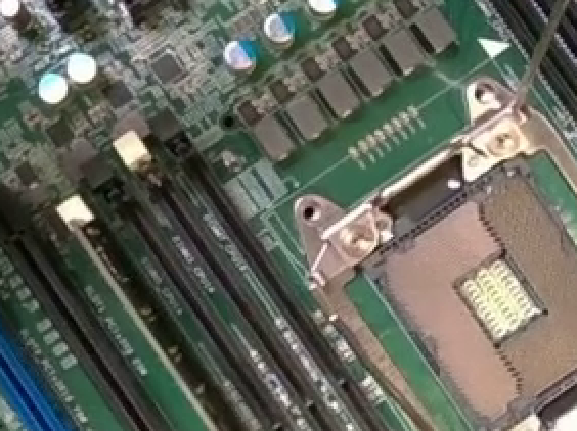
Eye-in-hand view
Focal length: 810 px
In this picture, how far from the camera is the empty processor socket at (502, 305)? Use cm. Around 21.4 centimetres.
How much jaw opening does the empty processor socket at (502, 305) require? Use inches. Looks like 1.9 inches.
